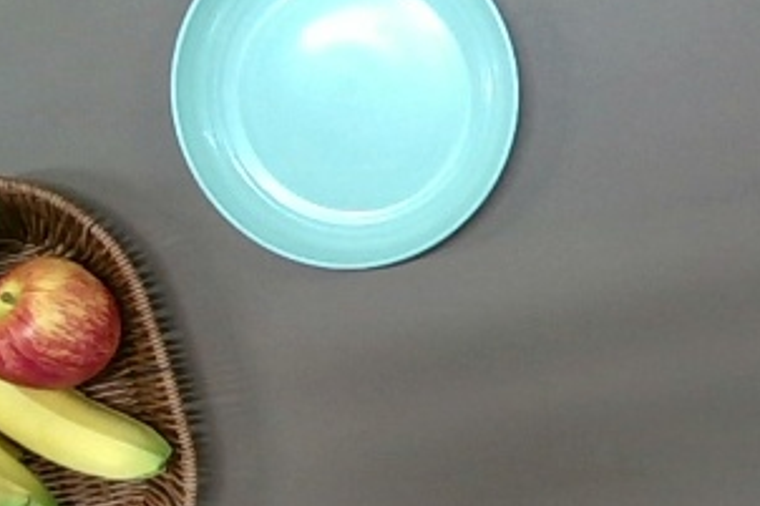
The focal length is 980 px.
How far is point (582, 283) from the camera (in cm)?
58.4
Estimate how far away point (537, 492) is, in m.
0.605
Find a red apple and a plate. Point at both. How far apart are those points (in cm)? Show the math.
Red apple: at (41, 331), depth ~ 52.8 cm
Plate: at (343, 54), depth ~ 56.5 cm
Offset across the image ~ 22.3 cm
Depth offset = 56.5 - 52.8 = 3.7 cm
Distance = sqrt(offset across the image**2 + depth offset**2) = sqrt(22.3**2 + 3.7**2) = 22.6 cm
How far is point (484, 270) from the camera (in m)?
0.586
